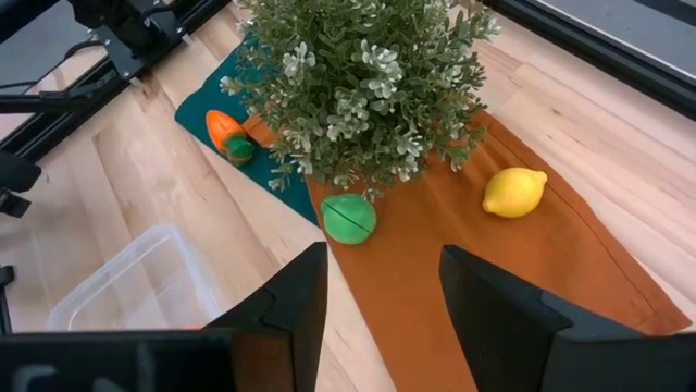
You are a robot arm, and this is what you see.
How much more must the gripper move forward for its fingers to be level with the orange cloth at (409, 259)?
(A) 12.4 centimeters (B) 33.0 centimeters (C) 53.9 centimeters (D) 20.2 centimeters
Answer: (D) 20.2 centimeters
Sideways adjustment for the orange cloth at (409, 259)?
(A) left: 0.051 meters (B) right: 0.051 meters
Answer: (B) right: 0.051 meters
